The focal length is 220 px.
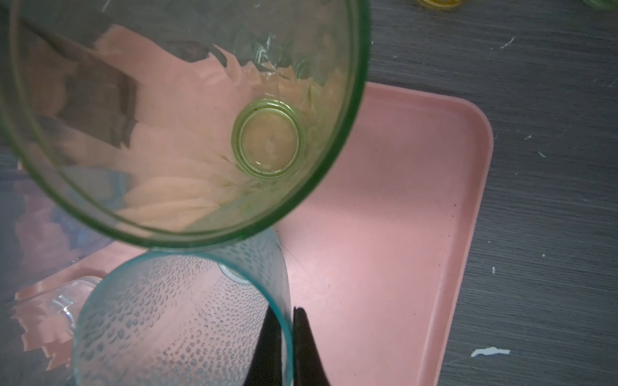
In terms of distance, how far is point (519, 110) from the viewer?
0.577 feet

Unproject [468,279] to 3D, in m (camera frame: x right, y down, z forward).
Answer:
(0.153, 0.070, 0.190)

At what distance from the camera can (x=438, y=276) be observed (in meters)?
0.188

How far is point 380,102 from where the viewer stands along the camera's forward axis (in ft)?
0.579

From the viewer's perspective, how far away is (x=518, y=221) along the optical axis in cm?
18.4

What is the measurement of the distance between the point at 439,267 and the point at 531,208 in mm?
89

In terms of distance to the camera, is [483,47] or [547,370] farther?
[547,370]

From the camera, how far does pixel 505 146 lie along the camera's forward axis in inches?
7.04

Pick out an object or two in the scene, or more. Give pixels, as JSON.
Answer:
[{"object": "tall green glass", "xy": [180, 116]}]

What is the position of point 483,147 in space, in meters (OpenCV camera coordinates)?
(0.149, -0.035, 0.170)

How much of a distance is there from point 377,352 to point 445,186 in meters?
0.152

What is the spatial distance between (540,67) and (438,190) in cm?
11.9

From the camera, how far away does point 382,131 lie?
179 millimetres

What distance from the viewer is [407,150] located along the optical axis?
7.06 inches

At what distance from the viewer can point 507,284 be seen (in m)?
0.189

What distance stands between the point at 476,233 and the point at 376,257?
0.088 meters
